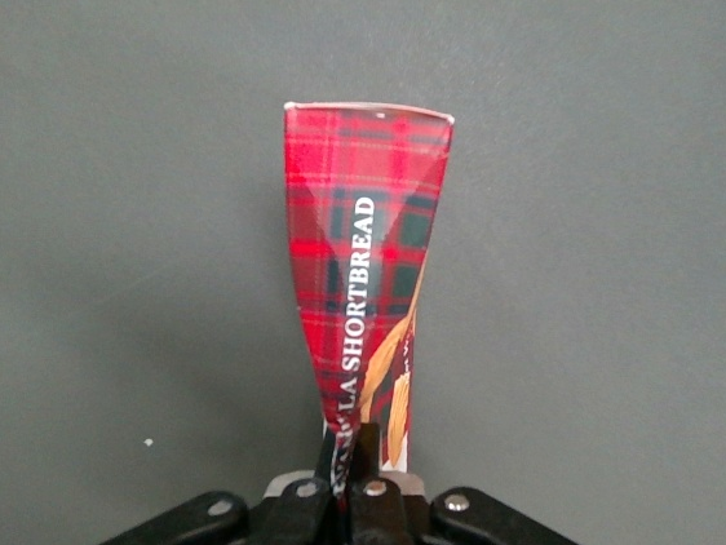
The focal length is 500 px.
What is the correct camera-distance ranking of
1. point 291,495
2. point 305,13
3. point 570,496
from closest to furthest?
1. point 291,495
2. point 305,13
3. point 570,496

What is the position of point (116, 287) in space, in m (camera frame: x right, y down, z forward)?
(-0.117, 0.007, 0.243)

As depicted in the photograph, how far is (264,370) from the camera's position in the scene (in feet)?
0.810

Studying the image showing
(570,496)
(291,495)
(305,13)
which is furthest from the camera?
(570,496)

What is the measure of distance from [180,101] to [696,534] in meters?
0.345

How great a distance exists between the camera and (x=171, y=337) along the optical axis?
0.245 metres

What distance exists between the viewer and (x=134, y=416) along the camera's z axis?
0.249 metres

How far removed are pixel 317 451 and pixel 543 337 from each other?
12.7cm

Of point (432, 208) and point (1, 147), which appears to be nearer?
point (432, 208)

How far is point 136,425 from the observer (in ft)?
0.820

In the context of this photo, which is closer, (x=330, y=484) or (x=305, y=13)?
(x=330, y=484)

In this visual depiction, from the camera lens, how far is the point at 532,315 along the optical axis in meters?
0.246

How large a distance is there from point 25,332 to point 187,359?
7.8cm

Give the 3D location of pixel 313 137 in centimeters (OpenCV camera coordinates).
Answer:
(-1.2, -3.3, 12.4)

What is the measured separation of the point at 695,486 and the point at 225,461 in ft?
0.813

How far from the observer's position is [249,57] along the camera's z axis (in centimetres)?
23.3

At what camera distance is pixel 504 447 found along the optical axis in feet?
0.828

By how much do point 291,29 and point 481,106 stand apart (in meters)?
0.094

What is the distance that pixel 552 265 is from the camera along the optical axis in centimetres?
24.3

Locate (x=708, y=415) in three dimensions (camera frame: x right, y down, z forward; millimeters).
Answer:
(182, 75, 252)

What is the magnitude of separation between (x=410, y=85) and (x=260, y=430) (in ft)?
0.597

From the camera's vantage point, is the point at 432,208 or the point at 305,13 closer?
the point at 432,208

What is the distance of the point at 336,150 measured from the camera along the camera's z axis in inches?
4.86
